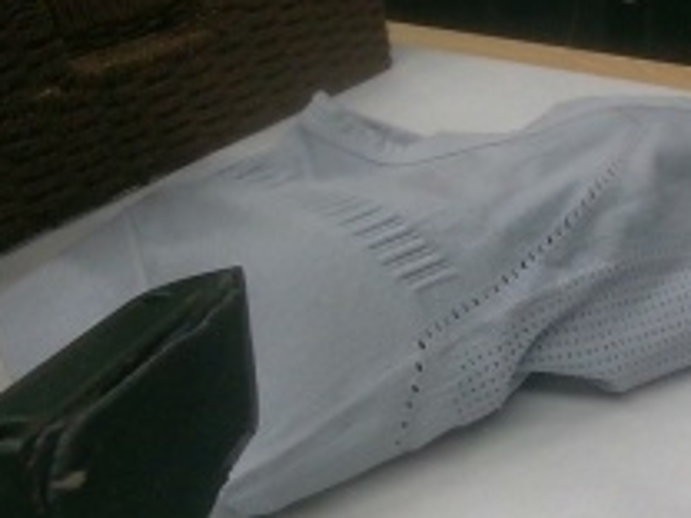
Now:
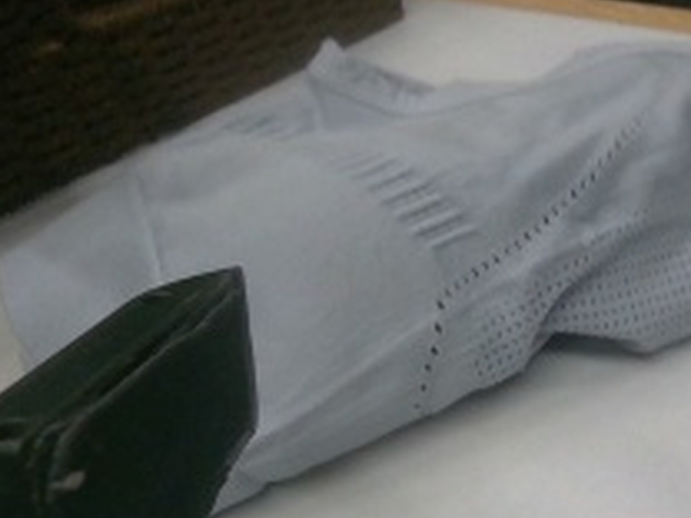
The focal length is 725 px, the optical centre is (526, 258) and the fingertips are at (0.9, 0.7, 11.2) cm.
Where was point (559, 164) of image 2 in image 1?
[537, 211]
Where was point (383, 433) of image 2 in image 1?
[365, 469]
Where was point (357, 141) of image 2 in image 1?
[344, 188]
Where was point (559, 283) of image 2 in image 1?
[535, 325]
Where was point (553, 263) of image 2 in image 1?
[529, 306]
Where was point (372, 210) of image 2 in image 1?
[358, 254]
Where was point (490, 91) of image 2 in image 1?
[472, 141]
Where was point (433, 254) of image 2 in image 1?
[415, 296]
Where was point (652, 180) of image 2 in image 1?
[625, 228]
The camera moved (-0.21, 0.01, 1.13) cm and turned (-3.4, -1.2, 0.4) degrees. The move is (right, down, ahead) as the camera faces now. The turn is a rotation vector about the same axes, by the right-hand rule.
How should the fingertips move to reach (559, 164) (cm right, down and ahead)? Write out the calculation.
In image 1: (537, 211)
Lens distortion: small
Corrected for the turn = (537, 211) rotated by (3.4, 1.2, -0.4) degrees = (552, 167)
Disparity in x = 552 - 559 = -7 px, too small to triangulate
Depth ≈ 21.9 cm
Right of the camera = (x - centre x) * depth / focal length = (559 - 526) * 21.9 / 725 = 1.0 cm
Down from the camera = (y - centre y) * depth / focal length = (164 - 258) * 21.9 / 725 = -2.8 cm
Offset = (right, down, depth) - fingertips = (1.0, -2.8, 21.9) - (0.9, 0.7, 11.2) = (0.1, -3.5, 10.7) cm
Between the fingers? no
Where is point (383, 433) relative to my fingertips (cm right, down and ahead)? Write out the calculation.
In image 1: (365, 469)
Lens distortion: small, but the shift is too small to rely on once the turn is undone
Depth ≈ 21.3 cm
Right of the camera = (x - centre x) * depth / focal length = (383 - 526) * 21.3 / 725 = -4.2 cm
Down from the camera = (y - centre y) * depth / focal length = (433 - 258) * 21.3 / 725 = 5.1 cm
Offset = (right, down, depth) - fingertips = (-4.2, 5.1, 21.3) - (0.9, 0.7, 11.2) = (-5.1, 4.4, 10.1) cm
Between the fingers? no
